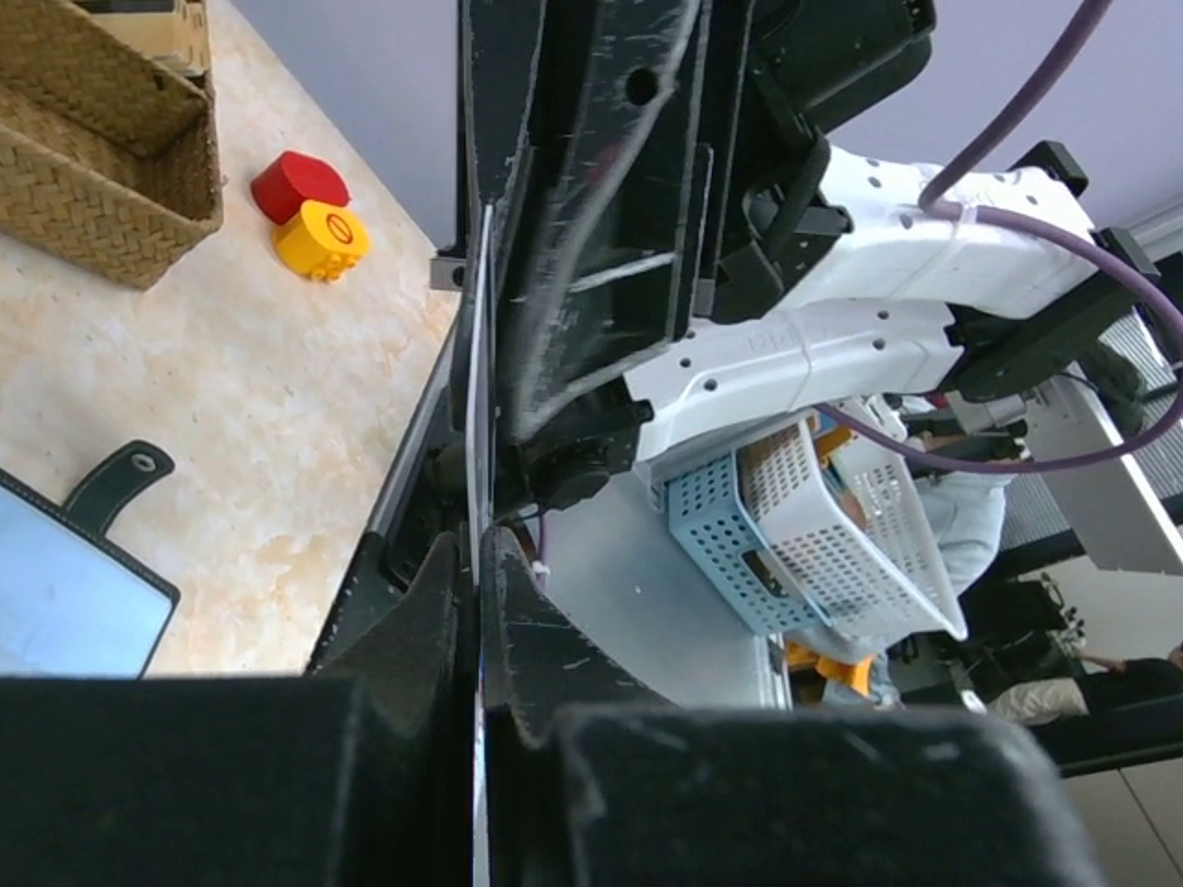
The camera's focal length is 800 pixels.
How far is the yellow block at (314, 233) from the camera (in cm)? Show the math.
Actual span ~ 4.7 cm
Endpoints: (296, 215), (348, 267)
Apparent span = sqrt((348 - 296)**2 + (267 - 215)**2) = 74 px
Distance from the camera = focal length * actual span / apparent span = 800 * 4.7 / 74 = 50.8 cm
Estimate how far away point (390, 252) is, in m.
0.65
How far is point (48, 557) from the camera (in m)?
0.31
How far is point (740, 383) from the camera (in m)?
0.45
